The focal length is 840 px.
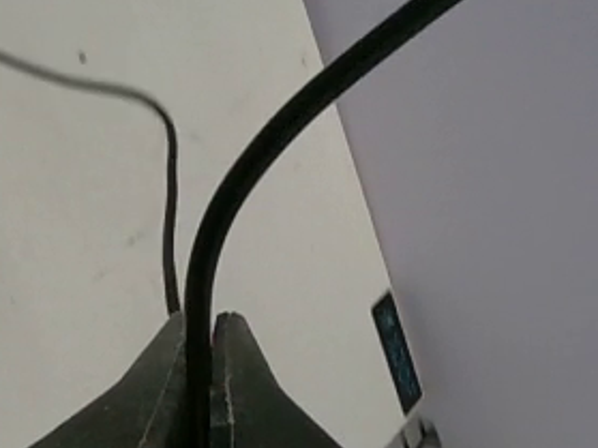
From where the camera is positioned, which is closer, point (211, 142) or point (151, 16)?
point (151, 16)

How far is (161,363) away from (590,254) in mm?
552

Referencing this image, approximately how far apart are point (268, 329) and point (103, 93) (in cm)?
20.9

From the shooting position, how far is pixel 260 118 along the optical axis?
607mm

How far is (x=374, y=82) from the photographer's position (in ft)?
2.156

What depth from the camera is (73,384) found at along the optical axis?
18.62 inches

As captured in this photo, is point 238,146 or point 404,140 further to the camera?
point 404,140

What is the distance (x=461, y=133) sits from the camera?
24.97 inches

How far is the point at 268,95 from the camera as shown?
61.5 centimetres

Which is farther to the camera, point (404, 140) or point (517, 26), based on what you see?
point (404, 140)

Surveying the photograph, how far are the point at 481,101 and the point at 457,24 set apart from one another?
0.189 ft

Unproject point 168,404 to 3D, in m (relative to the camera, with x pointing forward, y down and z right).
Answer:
(0.100, 0.022, -0.016)

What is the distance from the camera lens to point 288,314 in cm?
62.1

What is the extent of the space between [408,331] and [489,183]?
0.172 m

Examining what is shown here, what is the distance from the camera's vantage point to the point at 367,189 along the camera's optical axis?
2.309ft

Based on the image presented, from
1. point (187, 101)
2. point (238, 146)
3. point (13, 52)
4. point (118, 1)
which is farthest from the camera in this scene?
point (238, 146)

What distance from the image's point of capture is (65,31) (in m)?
0.481

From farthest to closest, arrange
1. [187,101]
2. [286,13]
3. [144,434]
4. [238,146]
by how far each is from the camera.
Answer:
[286,13] → [238,146] → [187,101] → [144,434]

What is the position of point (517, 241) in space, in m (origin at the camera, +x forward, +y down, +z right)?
(0.648, 0.013, 0.165)

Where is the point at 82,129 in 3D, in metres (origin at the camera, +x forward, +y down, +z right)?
(0.487, -0.055, -0.127)

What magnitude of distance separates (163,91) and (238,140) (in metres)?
0.073

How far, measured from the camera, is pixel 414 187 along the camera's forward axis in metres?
0.677

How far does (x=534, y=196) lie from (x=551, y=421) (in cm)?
20.3
